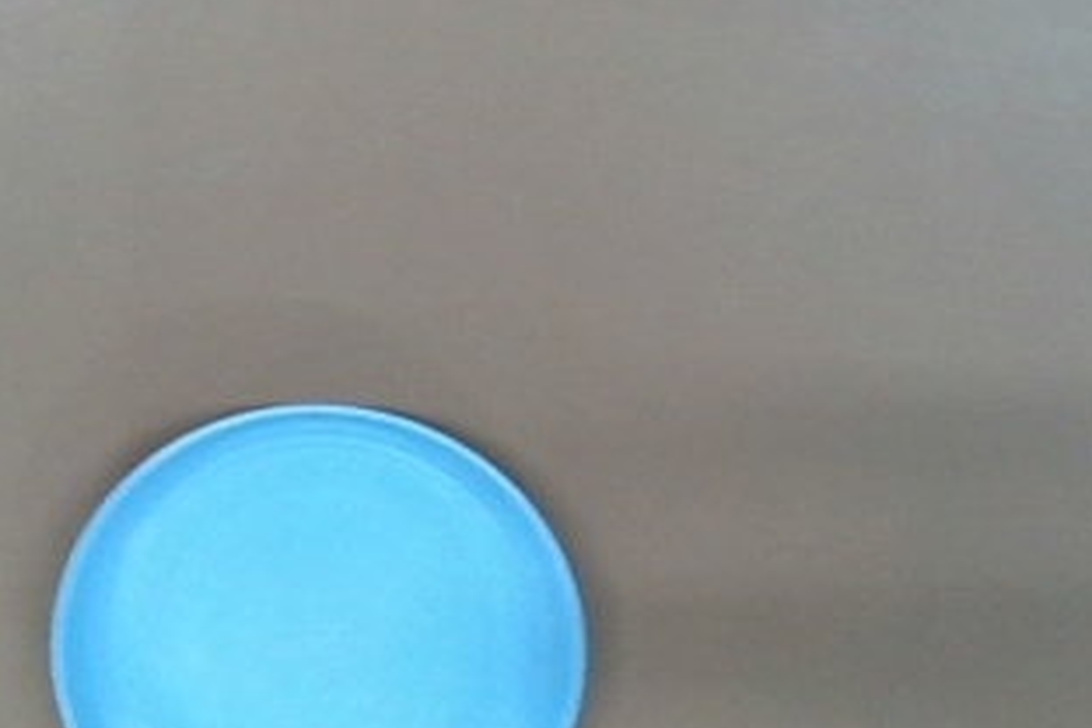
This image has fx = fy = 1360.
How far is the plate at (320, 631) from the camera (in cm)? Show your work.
Physical size ~ 20.1 cm
Edges: (54, 651), (582, 651)
Apparent size = 582 - 54 = 528 px
Distance from the camera = focal length * physical size / apparent size = 1360 * 20.1 / 528 = 51.8 cm
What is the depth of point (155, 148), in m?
0.48
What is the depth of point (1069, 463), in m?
0.52
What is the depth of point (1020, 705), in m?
0.54
